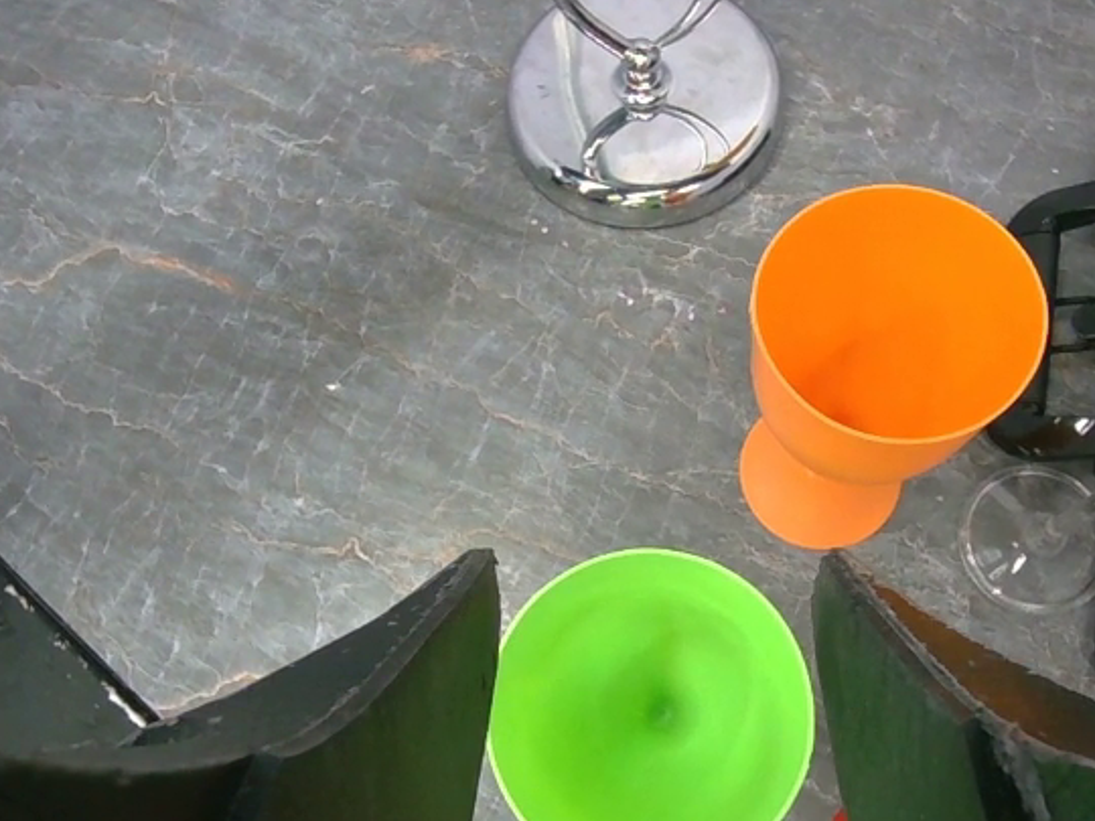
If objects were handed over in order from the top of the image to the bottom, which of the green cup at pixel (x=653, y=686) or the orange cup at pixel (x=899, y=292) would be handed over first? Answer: The orange cup.
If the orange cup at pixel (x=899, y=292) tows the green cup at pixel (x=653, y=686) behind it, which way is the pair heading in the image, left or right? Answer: Right.
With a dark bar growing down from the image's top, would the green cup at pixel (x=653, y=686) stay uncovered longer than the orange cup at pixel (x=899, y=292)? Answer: Yes.
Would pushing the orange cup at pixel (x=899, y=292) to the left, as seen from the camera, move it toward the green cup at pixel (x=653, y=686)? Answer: Yes.
